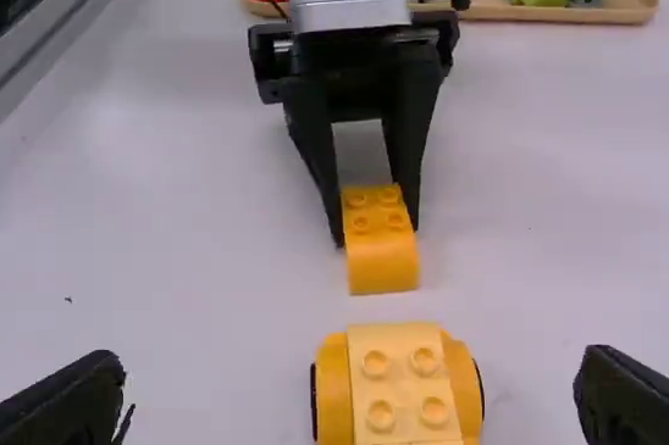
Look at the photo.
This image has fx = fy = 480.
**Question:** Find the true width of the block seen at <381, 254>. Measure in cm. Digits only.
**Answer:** 3.1

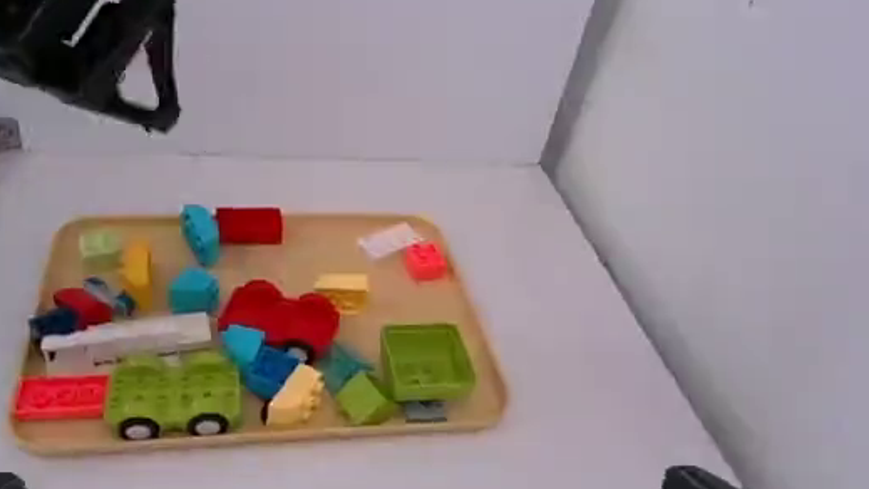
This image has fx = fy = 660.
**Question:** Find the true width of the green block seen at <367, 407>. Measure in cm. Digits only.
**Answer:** 3.8

